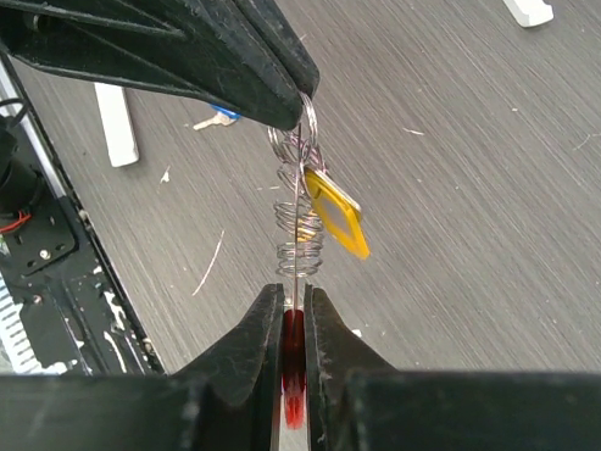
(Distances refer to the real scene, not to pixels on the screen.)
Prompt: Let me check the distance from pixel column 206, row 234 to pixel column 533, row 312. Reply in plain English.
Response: 14.1 in or so.

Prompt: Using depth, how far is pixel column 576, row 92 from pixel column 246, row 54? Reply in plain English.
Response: Straight line: 22.8 in.

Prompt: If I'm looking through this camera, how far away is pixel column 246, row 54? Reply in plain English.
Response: 4.5 in, roughly.

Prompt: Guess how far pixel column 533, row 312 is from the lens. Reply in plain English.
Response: Somewhere near 19.4 in.

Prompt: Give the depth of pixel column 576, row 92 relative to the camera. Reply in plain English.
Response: Approximately 22.3 in.

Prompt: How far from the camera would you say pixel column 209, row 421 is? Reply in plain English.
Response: Roughly 1.7 in.

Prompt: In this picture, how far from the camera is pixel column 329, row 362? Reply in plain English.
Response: That's 3.3 in.

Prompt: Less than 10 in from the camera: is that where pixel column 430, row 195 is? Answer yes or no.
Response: no

